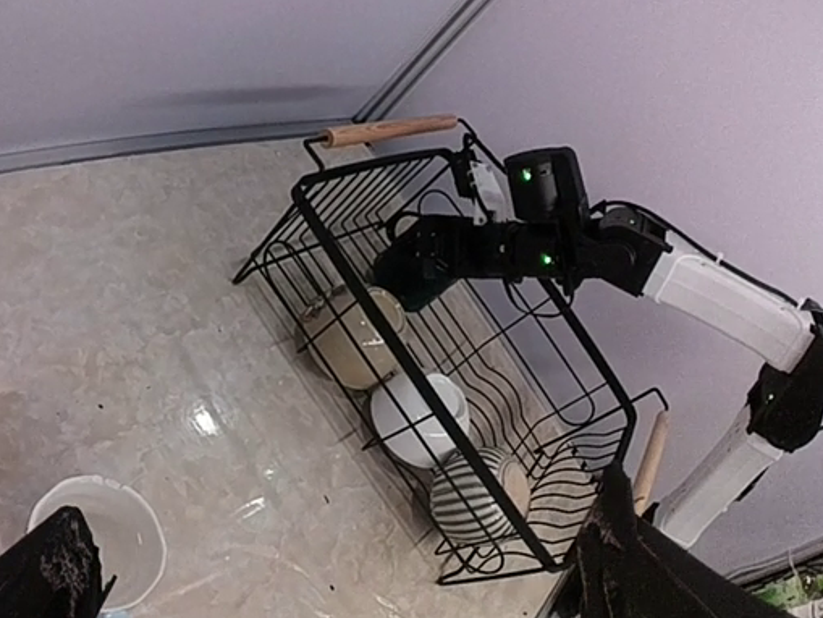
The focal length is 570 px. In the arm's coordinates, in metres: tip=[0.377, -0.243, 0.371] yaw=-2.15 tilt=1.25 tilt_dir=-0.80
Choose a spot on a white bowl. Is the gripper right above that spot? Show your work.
White bowl: pixel (123, 523)
Spot straight below the gripper: (54, 616)
Error right in the image ≈ 0.022 m
Error up in the image ≈ 0.062 m
Image right, in the arm's axes = (cos(yaw), sin(yaw)) = (cos(-2.15), sin(-2.15)) = (-0.547, -0.837)
Image up, in the arm's axes = (-sin(yaw), cos(yaw)) = (0.837, -0.547)
Move = error right · image right + error up · image up = 0.022 · (-0.547, -0.837) + 0.062 · (0.837, -0.547) = (0.040, -0.052) m
Target = tip + move = (0.377, -0.243) + (0.040, -0.052) = (0.417, -0.295) m
Length of the move = √(0.040² + (-0.052)²) = 0.066 m
Lined up (within 0.02 m)? 0.066 ≥ 0.02, so no
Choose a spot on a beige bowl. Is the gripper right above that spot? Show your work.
Beige bowl: pixel (332, 324)
Spot straight below the gripper: (54, 616)
Error right in the image ≈ 0.173 m
Error up in the image ≈ 0.269 m
Image right, in the arm's axes = (cos(yaw), sin(yaw)) = (cos(-2.15), sin(-2.15)) = (-0.547, -0.837)
Image up, in the arm's axes = (-sin(yaw), cos(yaw)) = (0.837, -0.547)
Move = error right · image right + error up · image up = 0.173 · (-0.547, -0.837) + 0.269 · (0.837, -0.547) = (0.131, -0.292) m
Target = tip + move = (0.377, -0.243) + (0.131, -0.292) = (0.508, -0.535) m
Length of the move = √(0.131² + (-0.292)²) = 0.320 m
Lined up (within 0.02 m)? 0.320 ≥ 0.02, so no
